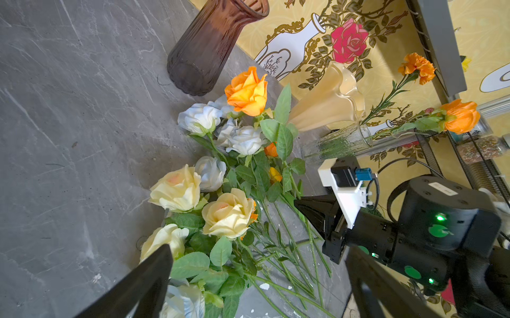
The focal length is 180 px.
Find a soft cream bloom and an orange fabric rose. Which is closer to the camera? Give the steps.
Soft cream bloom: at (227, 213), depth ≈ 25.4 cm
Orange fabric rose: at (418, 63), depth ≈ 39.8 cm
Depths: 25.4 < 39.8
Closer to the camera: soft cream bloom
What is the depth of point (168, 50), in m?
0.392
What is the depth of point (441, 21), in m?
0.345
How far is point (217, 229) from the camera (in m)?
0.252
